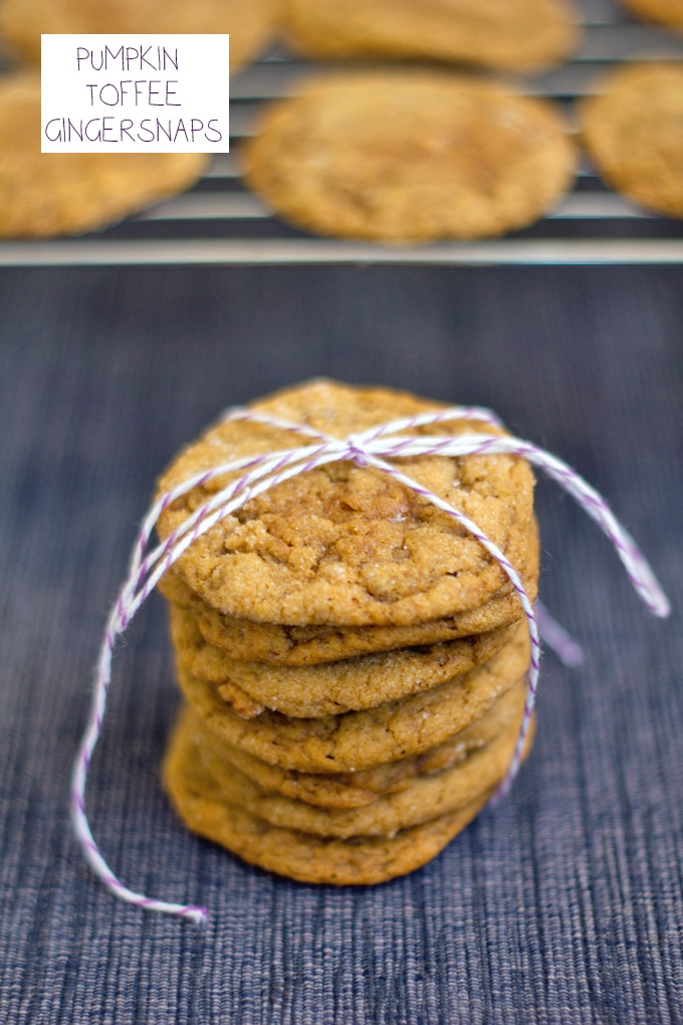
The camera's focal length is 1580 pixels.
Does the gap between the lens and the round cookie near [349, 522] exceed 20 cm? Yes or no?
yes

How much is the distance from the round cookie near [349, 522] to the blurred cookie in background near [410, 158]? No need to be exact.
approximately 13 cm

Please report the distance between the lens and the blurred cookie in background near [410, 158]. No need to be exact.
approximately 38 cm

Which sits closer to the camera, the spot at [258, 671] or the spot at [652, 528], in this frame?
the spot at [258, 671]

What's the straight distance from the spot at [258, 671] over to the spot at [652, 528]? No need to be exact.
approximately 14 cm

